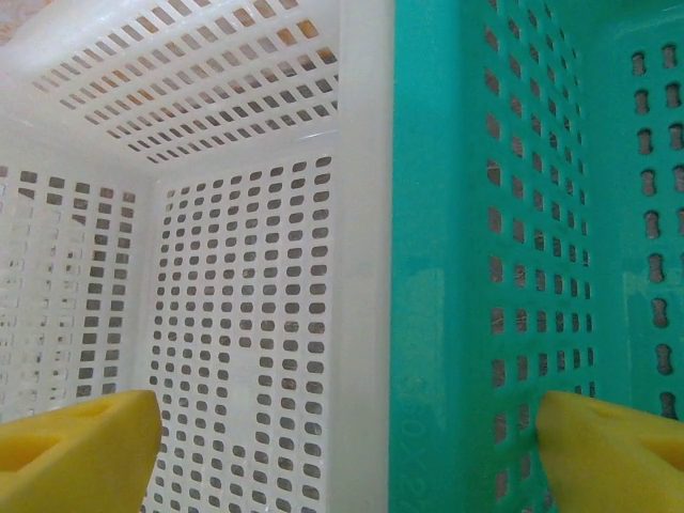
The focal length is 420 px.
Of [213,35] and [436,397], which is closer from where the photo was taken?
[436,397]

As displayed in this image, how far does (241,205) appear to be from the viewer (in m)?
0.243

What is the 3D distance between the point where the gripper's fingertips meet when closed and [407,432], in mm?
23

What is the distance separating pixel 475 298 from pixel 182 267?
0.224 meters

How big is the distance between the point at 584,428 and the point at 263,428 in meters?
0.172

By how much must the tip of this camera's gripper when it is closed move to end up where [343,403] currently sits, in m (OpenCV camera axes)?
(-0.001, -0.007, -0.015)

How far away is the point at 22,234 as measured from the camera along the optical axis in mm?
243

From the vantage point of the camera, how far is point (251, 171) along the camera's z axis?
242 mm

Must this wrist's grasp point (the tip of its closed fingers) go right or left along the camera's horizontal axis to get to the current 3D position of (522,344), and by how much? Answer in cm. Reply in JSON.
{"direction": "right", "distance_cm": 4.1}

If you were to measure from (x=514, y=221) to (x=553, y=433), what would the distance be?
0.047 metres

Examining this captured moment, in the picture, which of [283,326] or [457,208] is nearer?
[457,208]

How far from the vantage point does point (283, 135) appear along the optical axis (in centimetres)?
22.3

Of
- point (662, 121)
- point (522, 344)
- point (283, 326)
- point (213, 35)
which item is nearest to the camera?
point (522, 344)

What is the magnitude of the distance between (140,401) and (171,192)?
0.725ft

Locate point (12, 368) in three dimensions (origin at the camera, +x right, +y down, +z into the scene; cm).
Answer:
(-18.9, 6.5, 23.5)

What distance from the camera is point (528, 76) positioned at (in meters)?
0.116

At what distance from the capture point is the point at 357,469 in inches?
2.99

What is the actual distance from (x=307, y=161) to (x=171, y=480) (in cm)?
20.1

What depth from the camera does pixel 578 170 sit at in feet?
0.473

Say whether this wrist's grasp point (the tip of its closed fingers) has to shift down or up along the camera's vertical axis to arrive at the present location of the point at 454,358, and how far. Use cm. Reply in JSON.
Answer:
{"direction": "up", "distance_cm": 1.7}

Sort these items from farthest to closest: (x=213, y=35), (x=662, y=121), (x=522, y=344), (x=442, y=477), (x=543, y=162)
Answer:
(x=213, y=35)
(x=662, y=121)
(x=543, y=162)
(x=522, y=344)
(x=442, y=477)

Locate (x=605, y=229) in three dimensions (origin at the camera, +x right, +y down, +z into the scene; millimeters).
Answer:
(93, -9, 148)

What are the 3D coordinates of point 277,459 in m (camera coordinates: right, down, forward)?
(-0.034, 0.102, 0.206)

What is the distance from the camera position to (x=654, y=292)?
139 mm

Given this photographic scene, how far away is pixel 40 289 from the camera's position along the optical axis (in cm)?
24.7

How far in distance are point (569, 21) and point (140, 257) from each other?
0.272 metres

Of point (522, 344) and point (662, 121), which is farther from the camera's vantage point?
point (662, 121)
